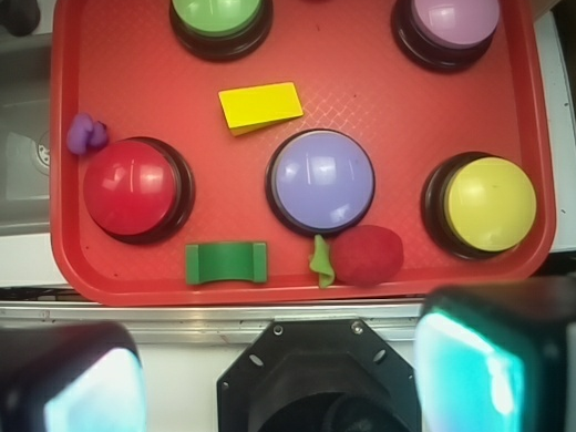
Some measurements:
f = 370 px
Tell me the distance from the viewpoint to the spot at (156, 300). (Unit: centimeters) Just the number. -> 29.5
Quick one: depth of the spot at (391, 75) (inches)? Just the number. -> 12.3
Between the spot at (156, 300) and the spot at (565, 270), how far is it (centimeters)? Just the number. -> 37.1
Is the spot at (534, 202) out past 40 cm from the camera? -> nope
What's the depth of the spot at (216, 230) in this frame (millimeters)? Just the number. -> 305
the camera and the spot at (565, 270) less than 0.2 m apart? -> nope
